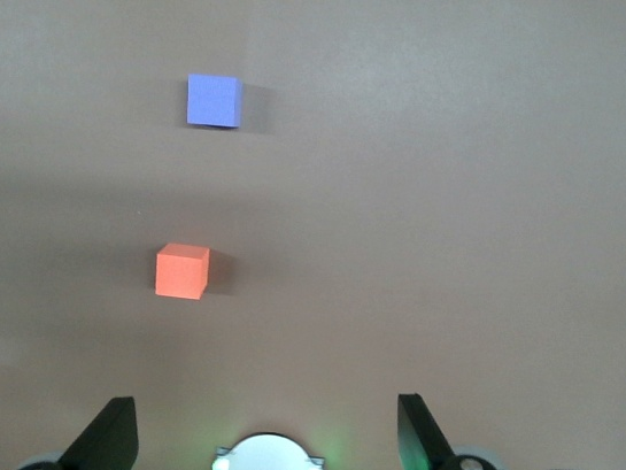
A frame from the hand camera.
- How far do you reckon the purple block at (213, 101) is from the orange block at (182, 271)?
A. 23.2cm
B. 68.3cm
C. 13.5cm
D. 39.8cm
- A. 23.2cm
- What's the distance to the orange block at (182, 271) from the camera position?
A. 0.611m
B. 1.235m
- A. 0.611m
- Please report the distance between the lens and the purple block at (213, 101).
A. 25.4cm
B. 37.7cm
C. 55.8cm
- C. 55.8cm
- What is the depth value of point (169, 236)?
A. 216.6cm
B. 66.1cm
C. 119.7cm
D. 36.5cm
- B. 66.1cm
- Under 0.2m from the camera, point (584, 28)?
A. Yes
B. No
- B. No
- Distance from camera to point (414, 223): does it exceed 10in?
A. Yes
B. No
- A. Yes
